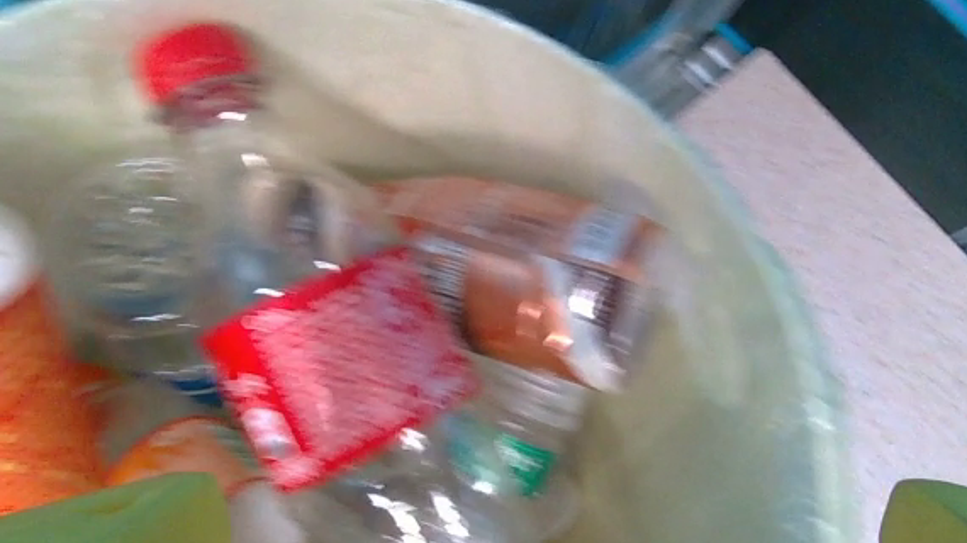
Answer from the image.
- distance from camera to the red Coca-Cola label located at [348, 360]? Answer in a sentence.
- Seen from the camera, the red Coca-Cola label located at [348, 360] lies at a depth of 0.162 meters.
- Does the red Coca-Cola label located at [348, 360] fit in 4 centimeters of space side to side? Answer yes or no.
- No
